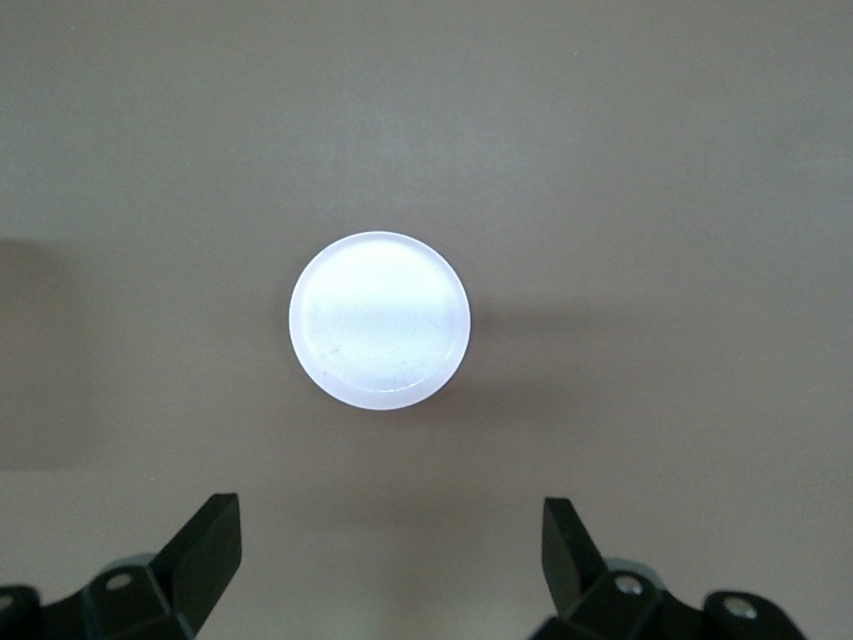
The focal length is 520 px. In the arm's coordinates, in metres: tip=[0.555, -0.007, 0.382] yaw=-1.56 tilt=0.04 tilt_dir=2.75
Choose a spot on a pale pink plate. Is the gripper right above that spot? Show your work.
Pale pink plate: pixel (380, 322)
Going straight down, the gripper lands at: (421, 323)
Offset right in the picture ~ -0.043 m
Offset up in the picture ~ 0.001 m
Picture right, in the arm's axes = (cos(yaw), sin(yaw)) = (cos(-1.56), sin(-1.56)) = (0.011, -1.000)
Picture up, in the arm's axes = (-sin(yaw), cos(yaw)) = (1.000, 0.011)
Move = offset right * picture right + offset up * picture up = -0.043 * (0.011, -1.000) + 0.001 * (1.000, 0.011) = (0.001, 0.043) m
Goal = tip + move = (0.555, -0.007) + (0.001, 0.043) = (0.556, 0.036) m
Length of the move = sqrt(0.001**2 + 0.043**2) = 0.043 m
Lined up (within 0.02 m)? 0.043 >= 0.02, so no
